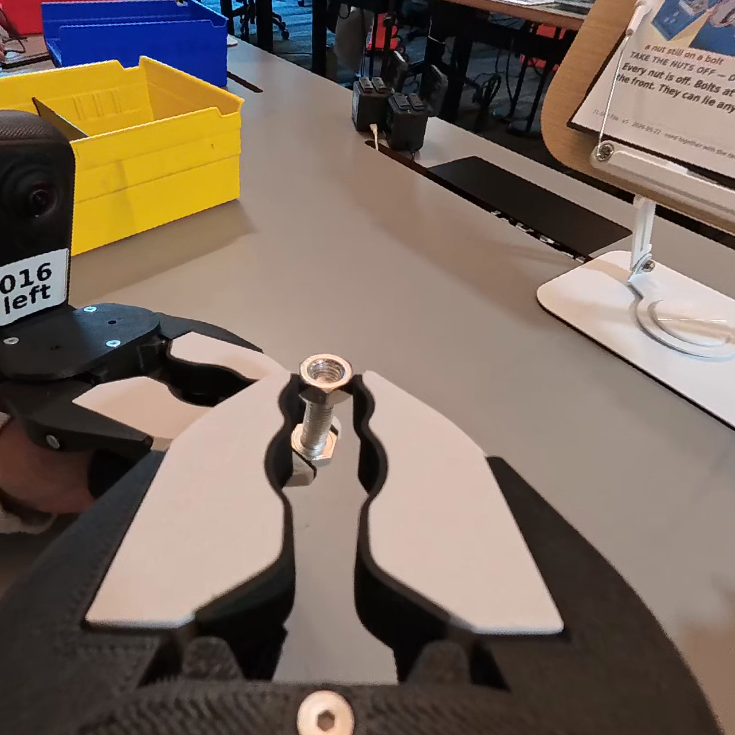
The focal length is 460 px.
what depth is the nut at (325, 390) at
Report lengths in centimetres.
Close to 13.9 centimetres.

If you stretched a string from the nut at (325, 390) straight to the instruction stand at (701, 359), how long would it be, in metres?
Roughly 0.402 metres.

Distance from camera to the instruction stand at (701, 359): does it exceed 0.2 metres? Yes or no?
yes

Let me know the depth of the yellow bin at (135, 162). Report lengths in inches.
The yellow bin at (135, 162) sits about 17.0 inches away.

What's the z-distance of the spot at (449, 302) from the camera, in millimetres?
449 millimetres, roughly.

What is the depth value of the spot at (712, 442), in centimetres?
35.3 centimetres or so.

